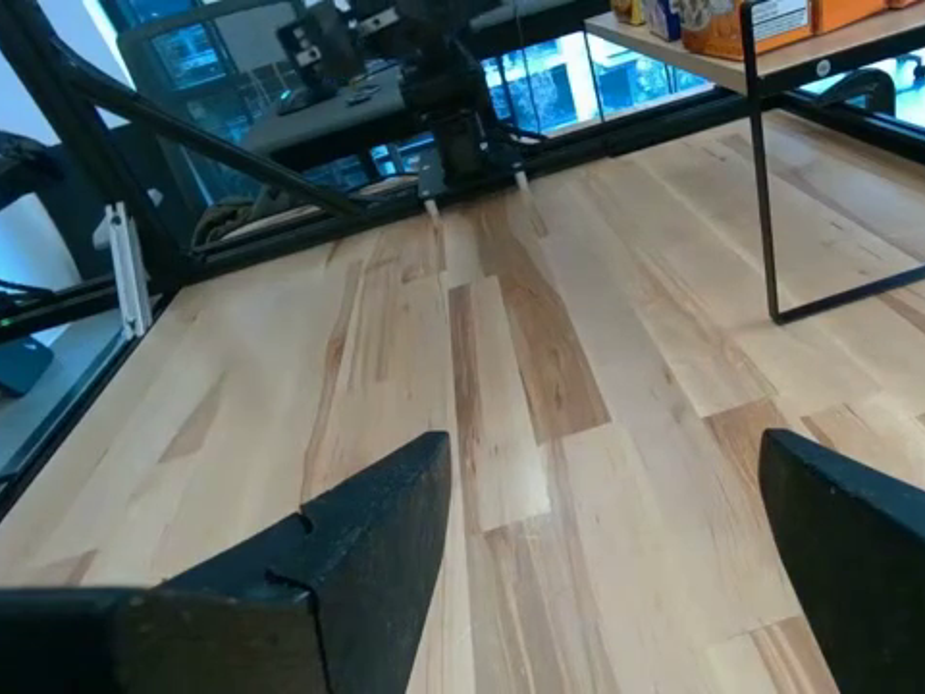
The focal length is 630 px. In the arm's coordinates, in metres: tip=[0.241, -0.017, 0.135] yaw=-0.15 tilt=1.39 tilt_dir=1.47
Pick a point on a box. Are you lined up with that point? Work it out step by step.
Box: pixel (775, 29)
Going straight down, the gripper lands: below the image
Gap right in the image ≈ 0.115 m
Gap up in the image ≈ 0.285 m
Image right, in the arm's axes = (cos(yaw), sin(yaw)) = (cos(-0.15), sin(-0.15)) = (0.989, -0.149)
Image up, in the arm's axes = (-sin(yaw), cos(yaw)) = (0.149, 0.989)
Move = gap right × image right + gap up × image up = 0.115 × (0.989, -0.149) + 0.285 × (0.149, 0.989) = (0.156, 0.265) m
Target = tip + move = (0.241, -0.017) + (0.156, 0.265) = (0.397, 0.248) m
Length of the move = √(0.156² + 0.265²) = 0.308 m
Lined up (within 0.02 m)? 0.308 ≥ 0.02, so no
